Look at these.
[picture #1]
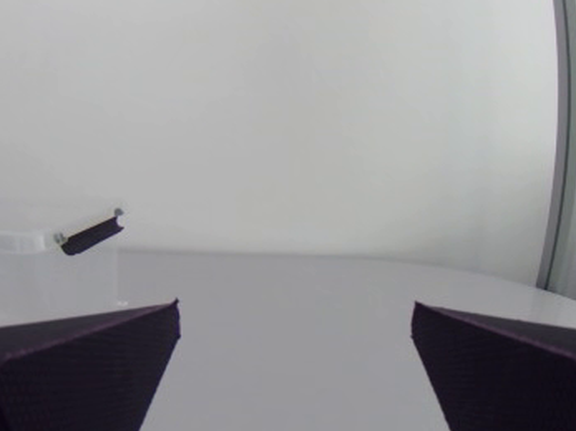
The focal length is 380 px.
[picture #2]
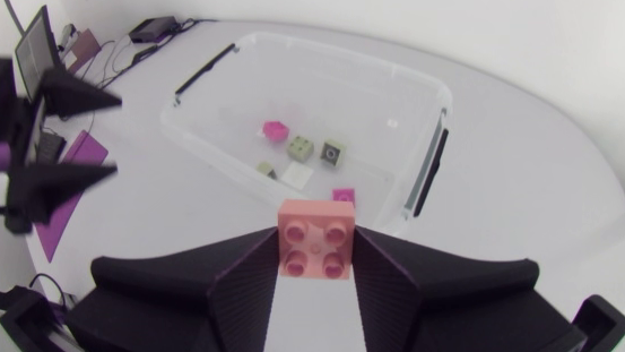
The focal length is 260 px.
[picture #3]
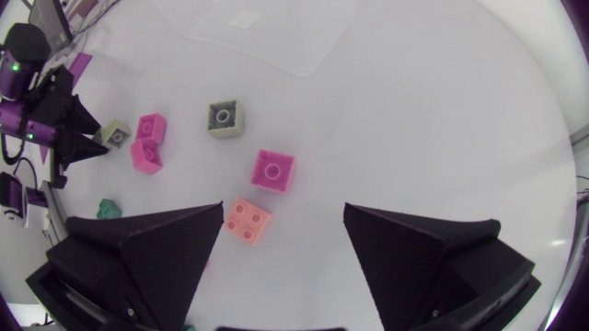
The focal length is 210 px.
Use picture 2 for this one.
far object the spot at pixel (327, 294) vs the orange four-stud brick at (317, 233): spot at pixel (327, 294)
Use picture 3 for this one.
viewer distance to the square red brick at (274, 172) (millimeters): 175
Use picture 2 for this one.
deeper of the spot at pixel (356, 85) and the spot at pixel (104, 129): spot at pixel (104, 129)
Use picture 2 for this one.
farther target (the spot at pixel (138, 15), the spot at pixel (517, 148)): spot at pixel (138, 15)
